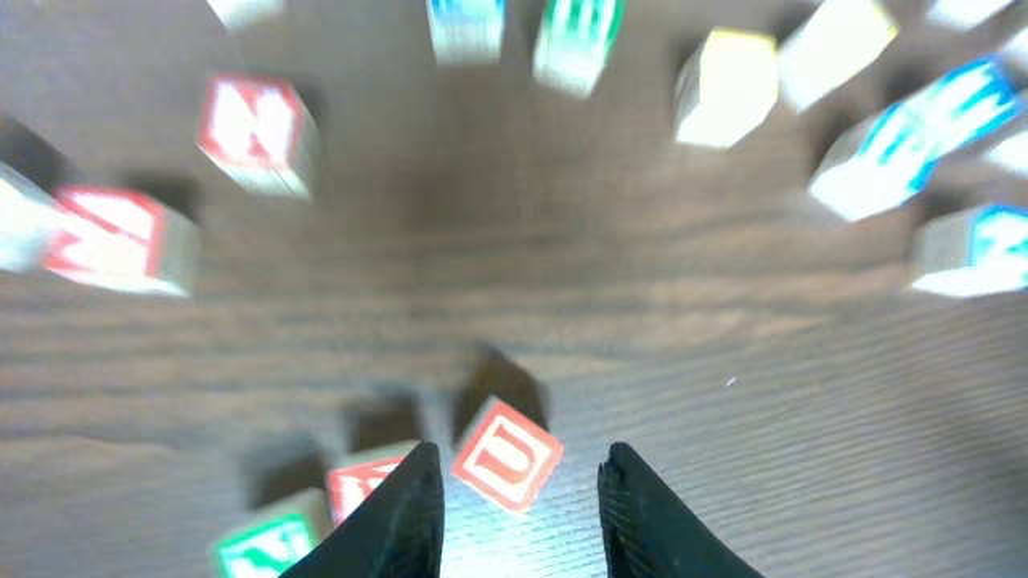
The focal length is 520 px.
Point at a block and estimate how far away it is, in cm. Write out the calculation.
Position in the image: (511, 455)
Edge pixels: (467, 431), (543, 482)
Apparent size = sqrt((543 - 467)**2 + (482 - 431)**2) = 92 px
Real size ~ 3.3 cm
Depth = focal length * real size / apparent size = 520 * 3.3 / 92 = 18.7 cm
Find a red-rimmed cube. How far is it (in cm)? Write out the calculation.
Position in the image: (259, 130)
Edge pixels: (202, 126), (318, 143)
Apparent size = sqrt((318 - 202)**2 + (143 - 126)**2) = 117 px
Real size ~ 4.2 cm
Depth = focal length * real size / apparent size = 520 * 4.2 / 117 = 18.7 cm
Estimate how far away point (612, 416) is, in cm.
22.3
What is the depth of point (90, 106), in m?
0.213
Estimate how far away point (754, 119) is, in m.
0.228
